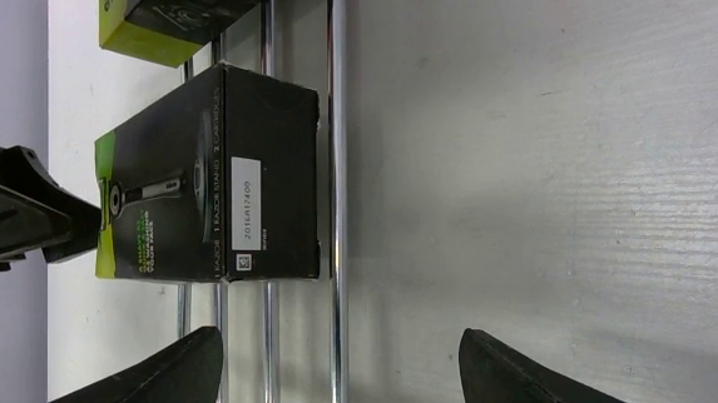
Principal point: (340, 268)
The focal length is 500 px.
so where's the bars relative to the camera? x, y, z please, in cm, axes x forward, y left, z up.

24.3, 0.1, 2.3

